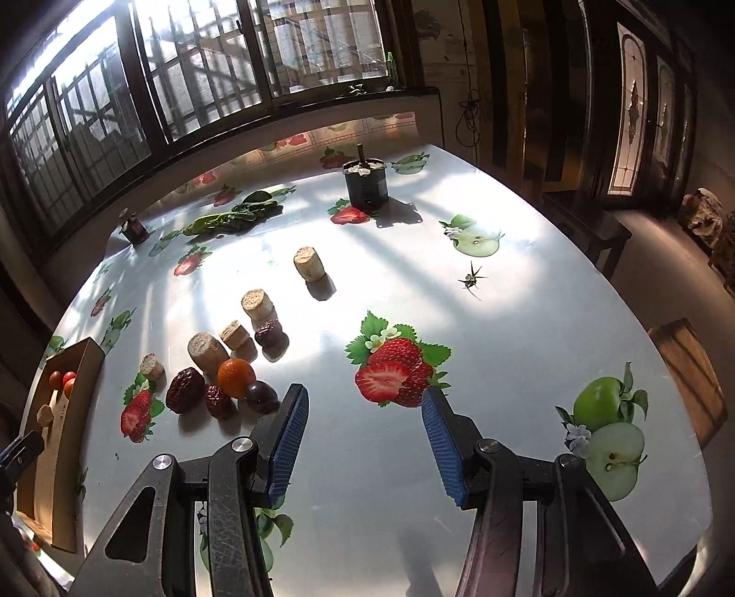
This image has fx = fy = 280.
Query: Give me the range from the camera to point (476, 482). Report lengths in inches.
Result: 2.5
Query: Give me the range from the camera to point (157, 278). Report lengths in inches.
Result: 14.6
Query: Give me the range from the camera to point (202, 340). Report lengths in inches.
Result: 8.6
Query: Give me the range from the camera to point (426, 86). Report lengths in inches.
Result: 36.9
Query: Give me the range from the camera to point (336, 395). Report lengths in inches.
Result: 7.8
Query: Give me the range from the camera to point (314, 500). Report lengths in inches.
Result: 5.8
